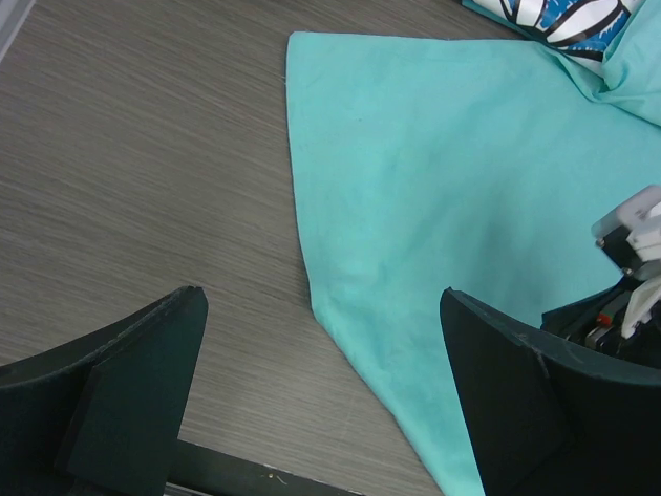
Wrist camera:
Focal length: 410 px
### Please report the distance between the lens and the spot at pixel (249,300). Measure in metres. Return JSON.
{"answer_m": 0.339}

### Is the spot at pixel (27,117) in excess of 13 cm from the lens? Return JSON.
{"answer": true}

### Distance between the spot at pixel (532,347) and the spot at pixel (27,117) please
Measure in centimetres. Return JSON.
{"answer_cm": 38.4}

